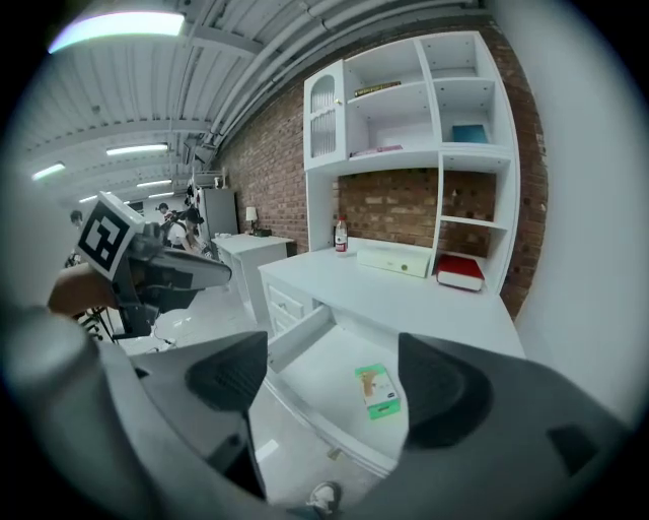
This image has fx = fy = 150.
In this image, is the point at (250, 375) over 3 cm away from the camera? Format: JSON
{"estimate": true}
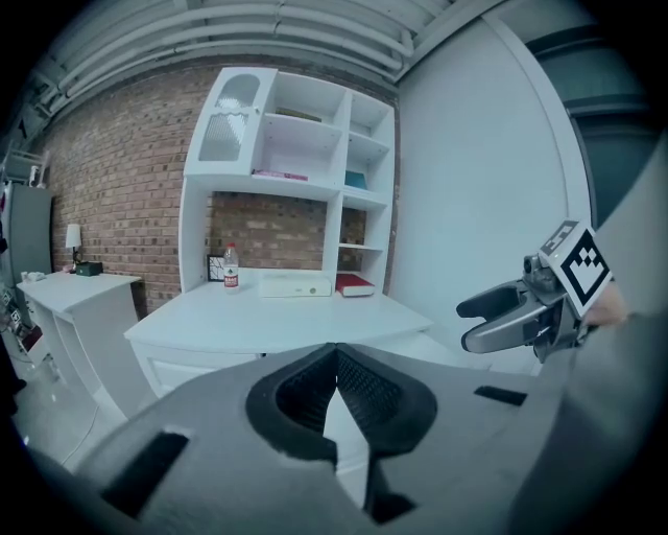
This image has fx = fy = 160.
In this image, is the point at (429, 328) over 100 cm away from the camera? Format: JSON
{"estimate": false}
